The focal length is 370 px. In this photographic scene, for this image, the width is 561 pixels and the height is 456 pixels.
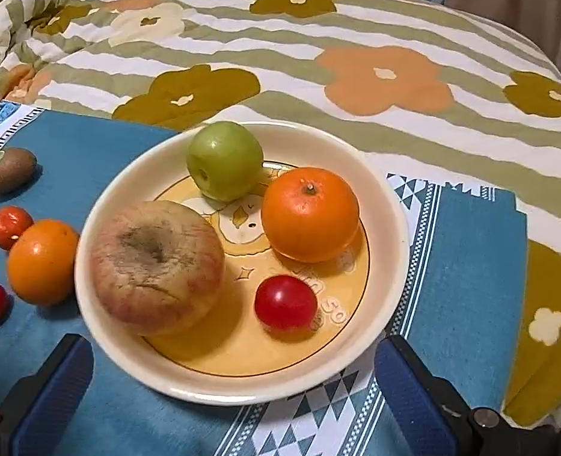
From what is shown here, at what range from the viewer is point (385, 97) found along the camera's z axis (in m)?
0.646

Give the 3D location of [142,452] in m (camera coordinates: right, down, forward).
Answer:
(-0.072, 0.123, 0.165)

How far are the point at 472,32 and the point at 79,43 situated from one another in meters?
1.150

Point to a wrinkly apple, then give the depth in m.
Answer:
[159,266], 0.161 m

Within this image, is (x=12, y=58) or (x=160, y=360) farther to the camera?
(x=12, y=58)

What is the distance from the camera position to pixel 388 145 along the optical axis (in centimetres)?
57.2

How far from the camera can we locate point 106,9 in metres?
1.004

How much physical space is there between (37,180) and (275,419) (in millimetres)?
306

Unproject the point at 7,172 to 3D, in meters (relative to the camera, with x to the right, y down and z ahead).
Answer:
(-0.254, -0.055, 0.275)

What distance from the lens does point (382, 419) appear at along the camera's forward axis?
17.2 centimetres

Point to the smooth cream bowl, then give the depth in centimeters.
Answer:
[387, 213], 21.6 centimeters

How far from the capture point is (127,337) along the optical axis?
0.607ft

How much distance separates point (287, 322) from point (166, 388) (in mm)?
70

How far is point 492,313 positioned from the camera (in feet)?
0.642

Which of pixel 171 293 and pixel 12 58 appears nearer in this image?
pixel 171 293

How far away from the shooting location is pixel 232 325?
205mm

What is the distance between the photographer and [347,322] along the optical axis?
0.657 ft

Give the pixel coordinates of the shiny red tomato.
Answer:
(286, 302)

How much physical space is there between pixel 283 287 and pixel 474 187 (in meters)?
0.184

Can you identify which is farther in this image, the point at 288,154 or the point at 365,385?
the point at 288,154
